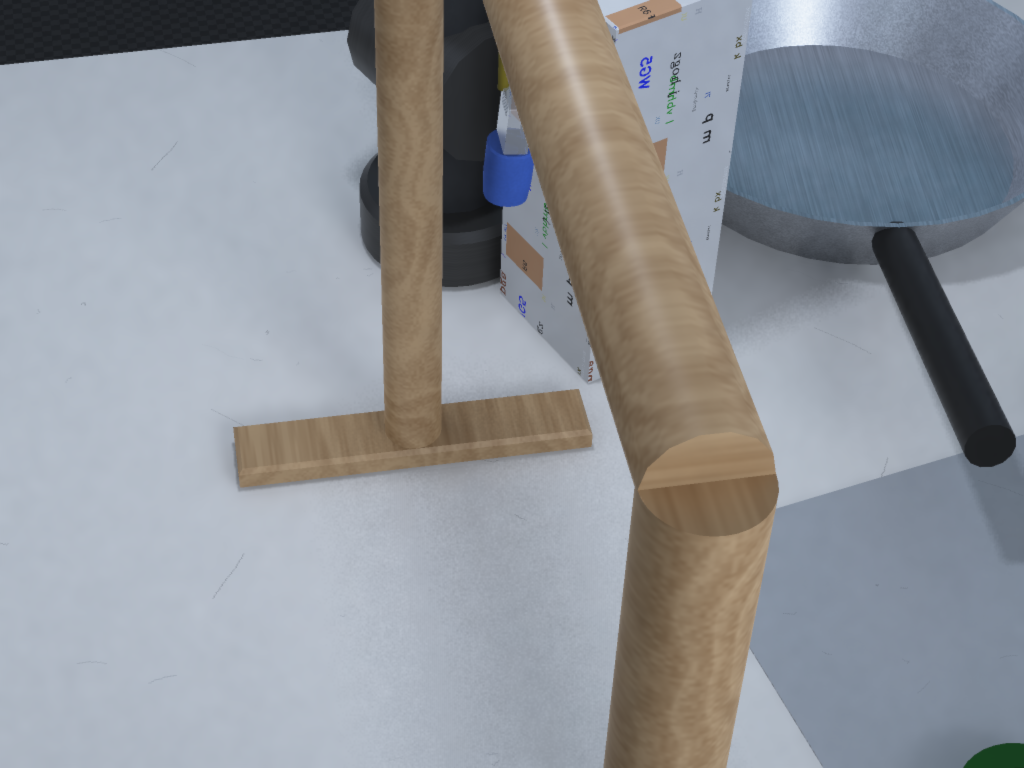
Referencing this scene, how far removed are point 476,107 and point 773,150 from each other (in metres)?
0.219

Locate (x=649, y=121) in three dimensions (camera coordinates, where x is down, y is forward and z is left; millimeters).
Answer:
(-111, 805, -58)

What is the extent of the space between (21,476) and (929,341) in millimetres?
408

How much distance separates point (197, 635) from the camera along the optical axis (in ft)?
2.580

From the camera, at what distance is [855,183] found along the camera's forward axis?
3.304 feet

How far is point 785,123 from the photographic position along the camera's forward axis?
104.3 centimetres

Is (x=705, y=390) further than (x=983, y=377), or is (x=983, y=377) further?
(x=983, y=377)

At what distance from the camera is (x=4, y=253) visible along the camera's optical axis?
95.3 cm

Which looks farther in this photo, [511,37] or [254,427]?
[254,427]

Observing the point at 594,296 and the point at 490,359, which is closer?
the point at 594,296

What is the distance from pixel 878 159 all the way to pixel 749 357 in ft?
0.569

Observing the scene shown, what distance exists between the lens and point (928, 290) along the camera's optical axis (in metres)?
0.870

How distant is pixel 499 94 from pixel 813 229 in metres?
0.173

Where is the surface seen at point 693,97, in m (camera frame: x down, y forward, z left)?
(-0.123, 0.812, -0.078)

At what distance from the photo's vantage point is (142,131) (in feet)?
3.371

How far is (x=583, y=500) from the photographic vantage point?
33.31 inches

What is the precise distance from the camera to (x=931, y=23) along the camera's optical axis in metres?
1.080
